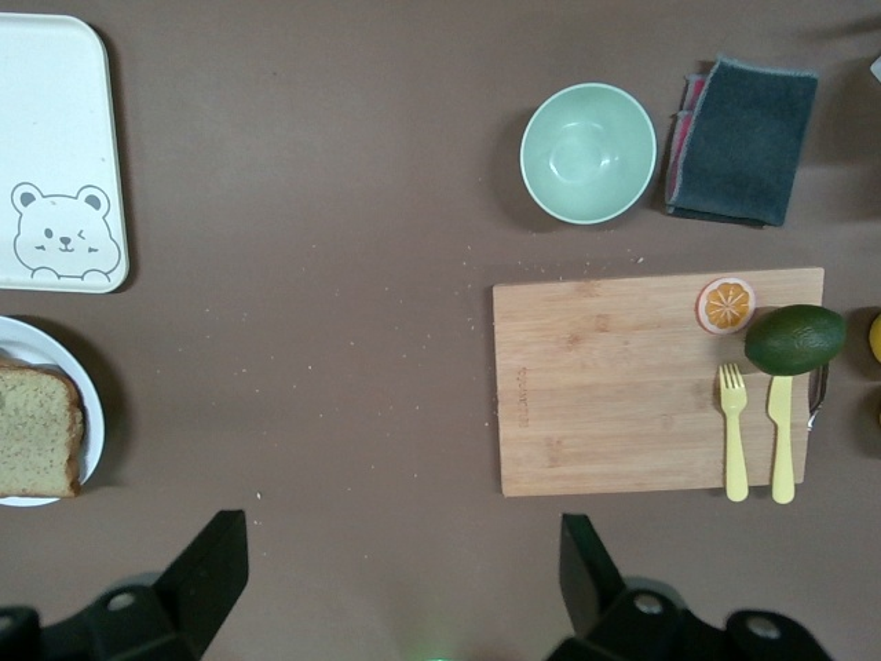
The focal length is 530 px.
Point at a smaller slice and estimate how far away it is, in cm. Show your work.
Pixel: (41, 412)
Opposite edges: (41, 369), (41, 496)
Apparent size = 496 - 369 = 127 px
Physical size ~ 13.7 cm
Depth = focal length * physical size / apparent size = 530 * 13.7 / 127 = 57.2 cm
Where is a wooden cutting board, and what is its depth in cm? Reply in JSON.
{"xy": [607, 364], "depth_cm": 55.1}
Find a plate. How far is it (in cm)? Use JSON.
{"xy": [25, 343], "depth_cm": 57.1}
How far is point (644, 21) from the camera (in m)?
0.49
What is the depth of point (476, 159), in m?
0.53
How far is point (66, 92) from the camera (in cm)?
52.7
